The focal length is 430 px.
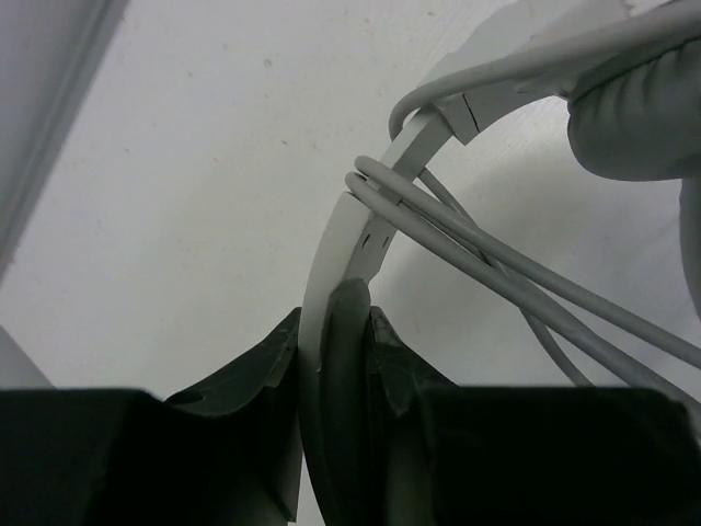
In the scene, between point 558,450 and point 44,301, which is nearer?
point 558,450

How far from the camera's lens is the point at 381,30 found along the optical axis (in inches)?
12.84

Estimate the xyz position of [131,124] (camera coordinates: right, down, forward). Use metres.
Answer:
(-0.221, -0.144, 0.422)

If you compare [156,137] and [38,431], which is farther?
[156,137]

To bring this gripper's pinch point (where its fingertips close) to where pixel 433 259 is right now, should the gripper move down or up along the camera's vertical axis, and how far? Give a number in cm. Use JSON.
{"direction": "up", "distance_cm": 2.4}

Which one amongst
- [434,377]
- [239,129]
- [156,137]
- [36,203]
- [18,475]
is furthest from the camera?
[36,203]

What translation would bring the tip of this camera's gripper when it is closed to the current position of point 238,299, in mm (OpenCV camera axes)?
(-104, 13, 259)

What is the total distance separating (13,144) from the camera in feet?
1.606

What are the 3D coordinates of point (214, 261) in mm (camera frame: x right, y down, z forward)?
(-134, -7, 412)

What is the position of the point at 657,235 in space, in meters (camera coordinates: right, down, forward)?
(0.204, -0.023, 0.284)

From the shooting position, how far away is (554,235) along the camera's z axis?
306mm

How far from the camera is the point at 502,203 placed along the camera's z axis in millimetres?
315

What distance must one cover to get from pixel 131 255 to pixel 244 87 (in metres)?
0.213

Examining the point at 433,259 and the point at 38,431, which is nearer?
the point at 38,431

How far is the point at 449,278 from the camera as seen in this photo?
0.337 metres

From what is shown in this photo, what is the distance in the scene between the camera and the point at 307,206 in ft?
1.213

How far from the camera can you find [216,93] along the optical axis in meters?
0.384

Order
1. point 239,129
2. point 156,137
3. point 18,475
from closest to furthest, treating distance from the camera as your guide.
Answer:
point 18,475 → point 239,129 → point 156,137

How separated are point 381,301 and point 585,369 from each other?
160 mm

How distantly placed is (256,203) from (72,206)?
0.776ft

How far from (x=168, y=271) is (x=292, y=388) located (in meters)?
0.396

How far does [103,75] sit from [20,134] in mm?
150

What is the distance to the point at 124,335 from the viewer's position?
0.467m

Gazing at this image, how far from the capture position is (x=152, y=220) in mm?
431

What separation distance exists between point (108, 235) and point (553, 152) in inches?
17.06

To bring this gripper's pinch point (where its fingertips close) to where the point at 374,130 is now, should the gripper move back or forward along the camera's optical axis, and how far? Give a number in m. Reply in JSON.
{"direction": "forward", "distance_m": 0.190}

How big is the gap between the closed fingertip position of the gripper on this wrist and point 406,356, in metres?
0.057
